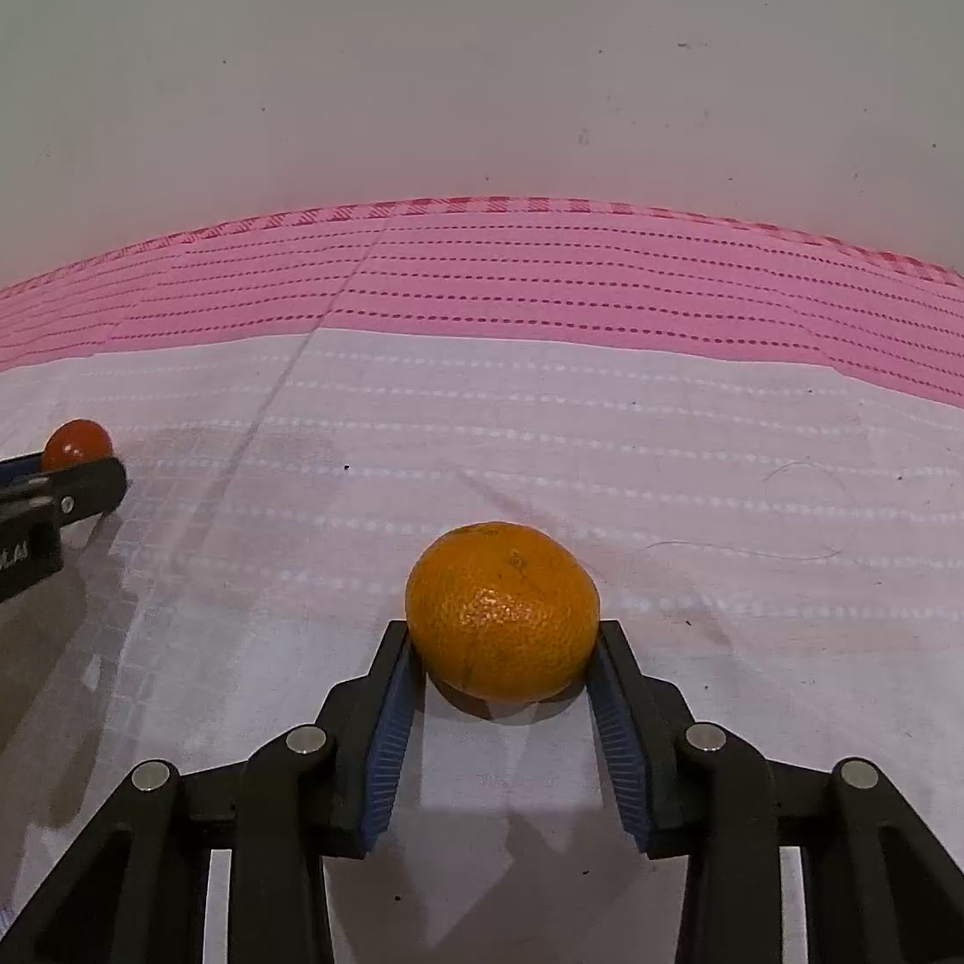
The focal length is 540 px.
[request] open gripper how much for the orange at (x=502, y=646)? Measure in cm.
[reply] Roughly 4.2 centimetres.
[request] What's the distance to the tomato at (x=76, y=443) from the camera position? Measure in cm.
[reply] Roughly 14.6 centimetres.
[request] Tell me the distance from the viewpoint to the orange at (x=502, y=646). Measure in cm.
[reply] Roughly 10.1 centimetres.
